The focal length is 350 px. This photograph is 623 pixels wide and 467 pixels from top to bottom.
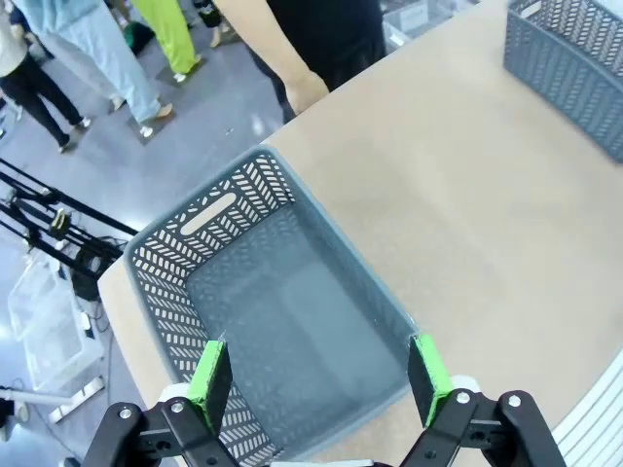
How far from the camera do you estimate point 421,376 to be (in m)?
0.118

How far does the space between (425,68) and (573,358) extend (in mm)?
506

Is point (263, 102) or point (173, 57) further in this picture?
point (173, 57)

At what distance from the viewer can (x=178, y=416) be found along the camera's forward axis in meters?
0.089

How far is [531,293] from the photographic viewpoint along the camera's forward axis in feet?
1.230

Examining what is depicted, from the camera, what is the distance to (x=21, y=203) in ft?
2.854

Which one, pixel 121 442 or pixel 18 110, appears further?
pixel 18 110

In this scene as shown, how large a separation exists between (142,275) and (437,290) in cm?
36.0

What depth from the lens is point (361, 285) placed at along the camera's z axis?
1.307 feet

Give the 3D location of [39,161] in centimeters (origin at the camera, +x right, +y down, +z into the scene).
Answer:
(-232.3, -62.9, 233.3)

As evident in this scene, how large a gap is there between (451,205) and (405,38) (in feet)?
5.149

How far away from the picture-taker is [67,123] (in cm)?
240.7

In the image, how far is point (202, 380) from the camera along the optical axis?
0.361 ft

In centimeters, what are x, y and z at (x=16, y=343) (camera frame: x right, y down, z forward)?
(-201.3, 74.3, 170.8)

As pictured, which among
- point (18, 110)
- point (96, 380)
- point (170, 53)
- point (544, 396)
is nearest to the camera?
point (544, 396)

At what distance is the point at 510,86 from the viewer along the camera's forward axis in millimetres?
489

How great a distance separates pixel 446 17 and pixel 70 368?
2929mm

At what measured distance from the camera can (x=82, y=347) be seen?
1.392 metres

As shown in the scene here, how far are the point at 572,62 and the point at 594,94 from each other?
0.056 m

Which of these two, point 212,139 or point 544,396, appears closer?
point 544,396

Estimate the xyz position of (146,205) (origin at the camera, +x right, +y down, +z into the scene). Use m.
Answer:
(-0.892, -0.161, 1.772)

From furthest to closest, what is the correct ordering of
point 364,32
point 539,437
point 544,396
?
point 364,32 > point 544,396 > point 539,437

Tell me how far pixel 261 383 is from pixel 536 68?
61.9cm
